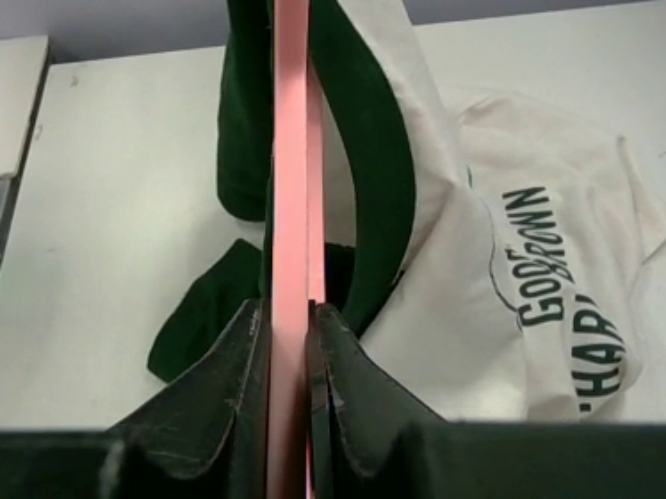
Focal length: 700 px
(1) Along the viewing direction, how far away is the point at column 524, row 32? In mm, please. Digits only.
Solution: 649
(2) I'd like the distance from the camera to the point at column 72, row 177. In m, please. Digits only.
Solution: 0.554
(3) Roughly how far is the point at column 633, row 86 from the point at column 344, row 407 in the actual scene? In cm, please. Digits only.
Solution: 58.8
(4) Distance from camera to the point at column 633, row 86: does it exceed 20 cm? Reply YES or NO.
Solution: YES
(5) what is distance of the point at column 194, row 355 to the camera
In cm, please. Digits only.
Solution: 44.3
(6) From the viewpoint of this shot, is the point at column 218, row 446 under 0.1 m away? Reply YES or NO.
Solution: YES
